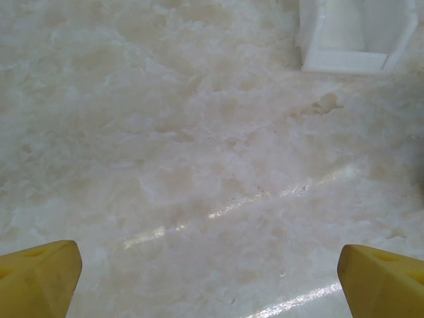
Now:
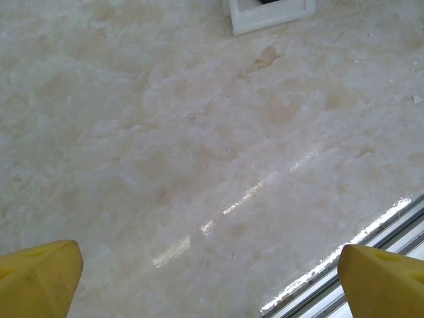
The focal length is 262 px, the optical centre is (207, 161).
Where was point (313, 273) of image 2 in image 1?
out of view
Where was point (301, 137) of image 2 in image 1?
[337, 199]
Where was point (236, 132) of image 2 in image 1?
[272, 172]
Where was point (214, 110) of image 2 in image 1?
[256, 142]
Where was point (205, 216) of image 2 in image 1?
[216, 252]
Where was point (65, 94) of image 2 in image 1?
[104, 73]
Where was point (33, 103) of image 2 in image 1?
[67, 72]
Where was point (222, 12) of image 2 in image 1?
[293, 40]
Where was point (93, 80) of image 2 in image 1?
[138, 68]
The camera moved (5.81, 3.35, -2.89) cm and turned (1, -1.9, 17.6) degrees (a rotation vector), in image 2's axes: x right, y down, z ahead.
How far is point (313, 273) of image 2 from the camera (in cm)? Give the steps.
Match in image 1: out of view, so can't triangulate
Depth by eye ≈ 32.2 cm
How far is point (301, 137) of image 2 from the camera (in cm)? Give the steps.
Match in image 1: (337, 199)
Lens distortion: small
Corrected for the turn = (337, 199) rotated by (-1, 1.9, -17.6) degrees = (354, 161)
Disparity in x = 354 − 301 = 53 px
Pixels from centre = 354 − 207 = 147 px
Depth = (focal length × move right − pixels from centre × move ahead) / disparity = (262 × 5.81 − 147 × (-2.89)) / 53 = (1522.22 − (-424.83)) / 53 = 1947.05 / 53 = 36.7 cm
